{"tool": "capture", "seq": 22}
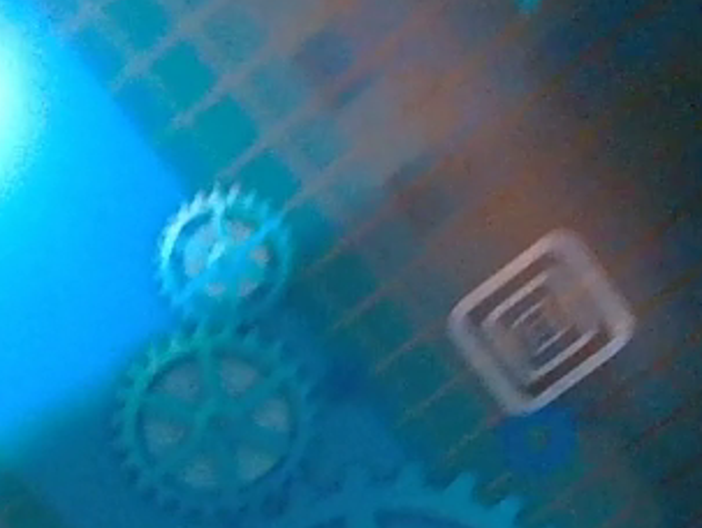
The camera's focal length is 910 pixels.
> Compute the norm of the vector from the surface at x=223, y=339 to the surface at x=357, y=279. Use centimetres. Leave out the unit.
8.7
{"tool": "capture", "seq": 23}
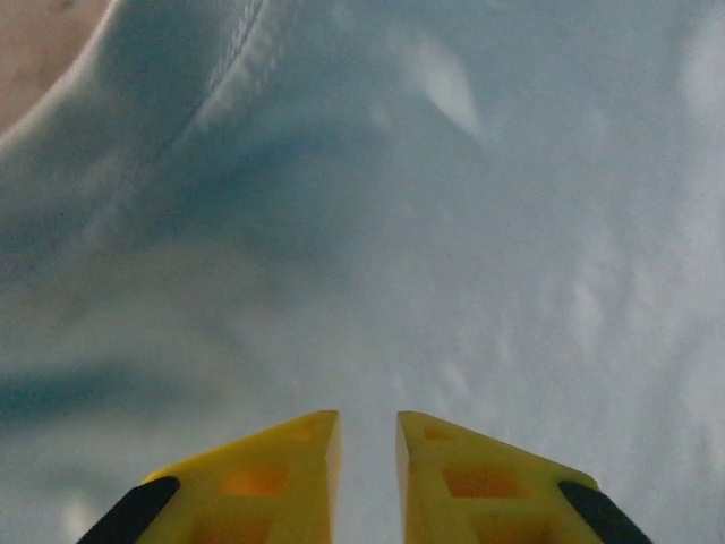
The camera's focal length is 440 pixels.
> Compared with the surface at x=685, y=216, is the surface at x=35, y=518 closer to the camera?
yes
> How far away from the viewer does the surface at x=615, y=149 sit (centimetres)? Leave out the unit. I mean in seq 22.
54.2
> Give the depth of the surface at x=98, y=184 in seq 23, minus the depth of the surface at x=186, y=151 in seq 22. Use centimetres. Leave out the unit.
-41.0
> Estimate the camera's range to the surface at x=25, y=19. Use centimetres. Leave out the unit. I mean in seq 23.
8.0
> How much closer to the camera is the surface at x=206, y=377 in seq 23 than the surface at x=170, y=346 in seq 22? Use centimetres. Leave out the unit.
40.6
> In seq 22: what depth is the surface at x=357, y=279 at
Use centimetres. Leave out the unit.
53.6
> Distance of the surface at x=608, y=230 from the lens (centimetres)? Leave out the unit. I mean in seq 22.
55.2
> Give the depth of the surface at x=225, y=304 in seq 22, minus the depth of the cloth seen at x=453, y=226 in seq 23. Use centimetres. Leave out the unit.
38.9
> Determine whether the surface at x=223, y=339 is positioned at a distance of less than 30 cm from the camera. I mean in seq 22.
no
